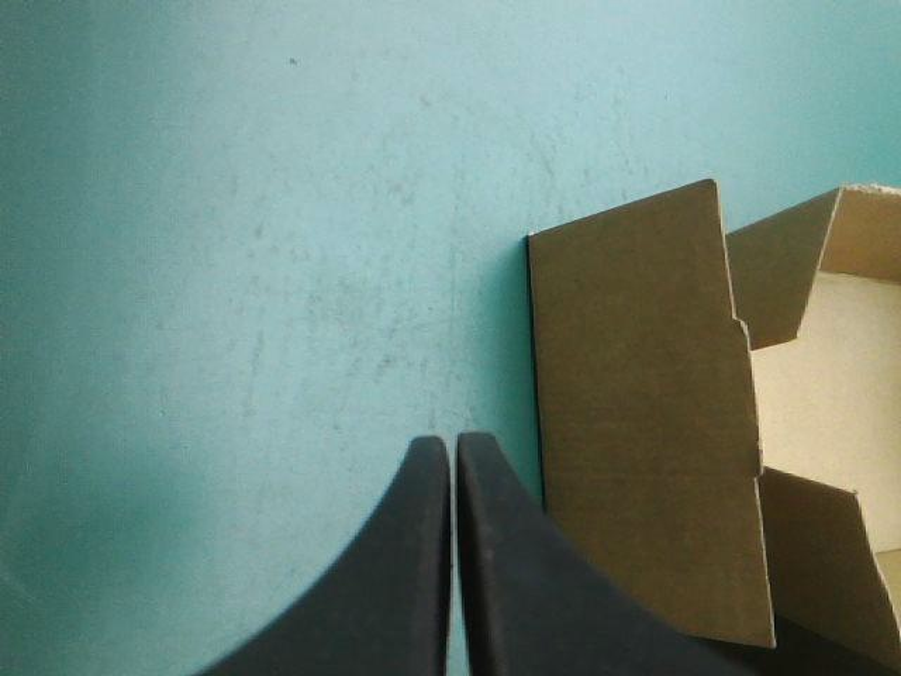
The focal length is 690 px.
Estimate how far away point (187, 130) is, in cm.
28.4
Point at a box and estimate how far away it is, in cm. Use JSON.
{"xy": [649, 402], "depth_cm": 28.2}
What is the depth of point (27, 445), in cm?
23.9
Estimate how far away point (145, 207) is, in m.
0.271
